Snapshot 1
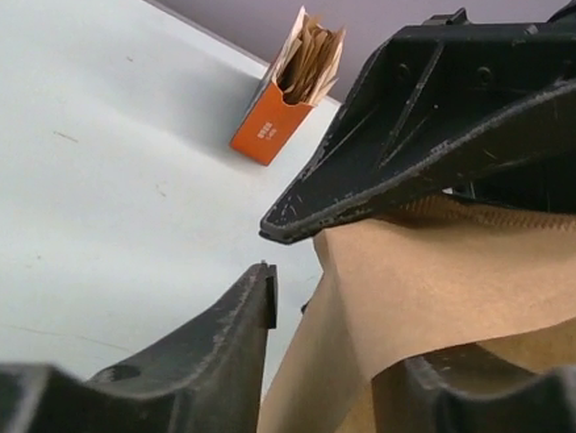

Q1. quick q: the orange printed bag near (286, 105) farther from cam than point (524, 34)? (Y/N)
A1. Y

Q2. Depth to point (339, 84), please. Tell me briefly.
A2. Estimated at 80.9 centimeters.

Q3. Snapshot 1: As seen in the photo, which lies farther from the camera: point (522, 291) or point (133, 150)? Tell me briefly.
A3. Point (133, 150).

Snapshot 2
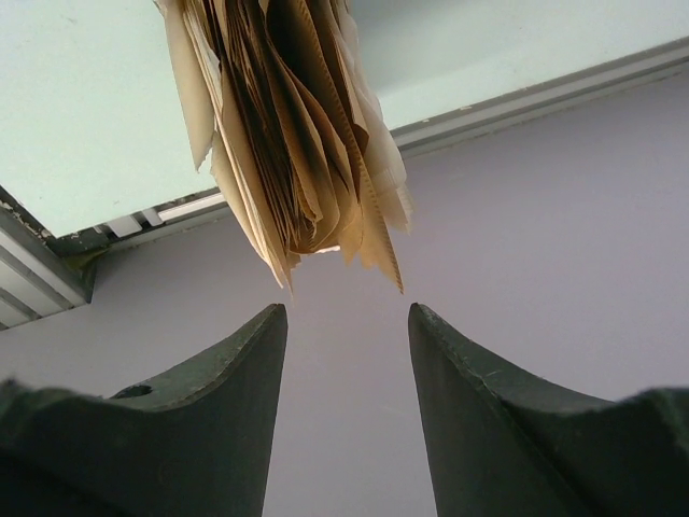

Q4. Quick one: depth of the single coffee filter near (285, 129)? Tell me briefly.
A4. Close to 13.6 centimeters.

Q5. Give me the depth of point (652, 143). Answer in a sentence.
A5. I'd estimate 36.2 centimeters.

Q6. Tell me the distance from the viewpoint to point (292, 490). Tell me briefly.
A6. Approximately 25.0 centimeters.

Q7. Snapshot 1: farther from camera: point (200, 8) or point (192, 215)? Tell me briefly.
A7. Probably point (200, 8).

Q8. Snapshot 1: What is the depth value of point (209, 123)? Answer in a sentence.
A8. It's 65.0 centimeters away.

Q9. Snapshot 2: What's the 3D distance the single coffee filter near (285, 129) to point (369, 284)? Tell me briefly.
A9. approx 20.3 centimeters

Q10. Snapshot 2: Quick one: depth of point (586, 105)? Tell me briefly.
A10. 39.5 centimeters from the camera.

